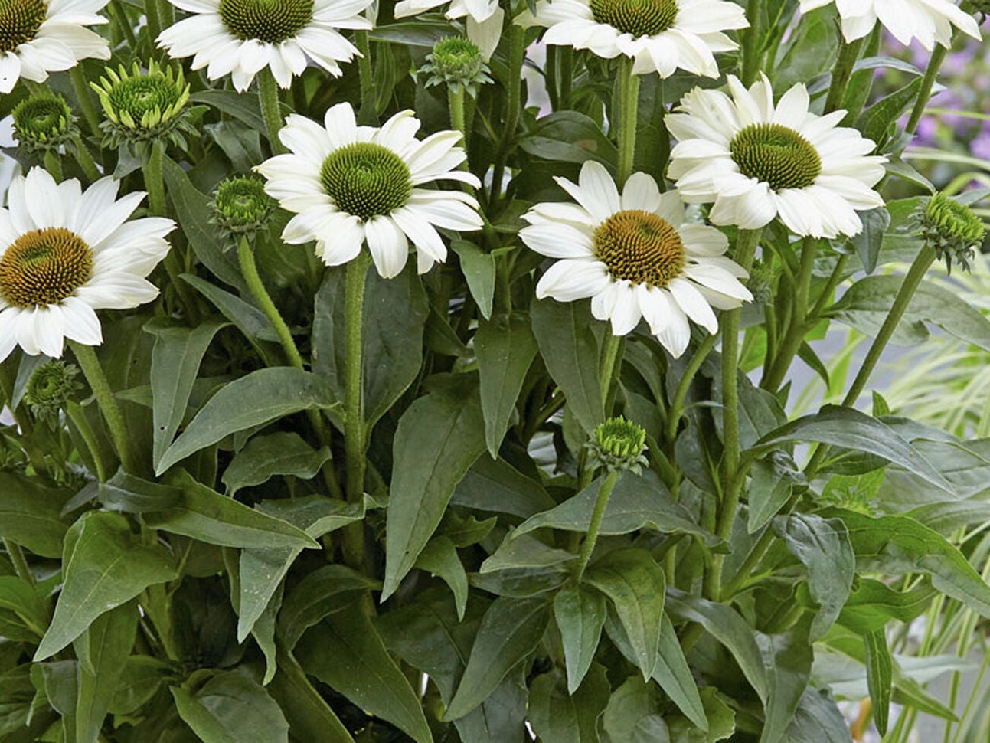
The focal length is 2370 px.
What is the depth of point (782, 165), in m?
0.838
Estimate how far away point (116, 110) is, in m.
0.825
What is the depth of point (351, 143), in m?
0.834
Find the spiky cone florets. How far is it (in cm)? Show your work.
Location: (145, 105)
Edges: (99, 96), (199, 112)
Size in the image = sqrt((199 - 99)^2 + (112 - 96)^2) = 101 px
Real size ≈ 3.6 cm
Depth = focal length * real size / size in the image = 2370 * 3.6 / 101 = 84.5 cm
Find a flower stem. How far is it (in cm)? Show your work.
Location: (353, 397)
Edges: (356, 568), (363, 250)
Size in the image = sqrt((363 - 356)^2 + (568 - 250)^2) = 318 px
Real size ≈ 11.5 cm
Depth = focal length * real size / size in the image = 2370 * 11.5 / 318 = 85.7 cm
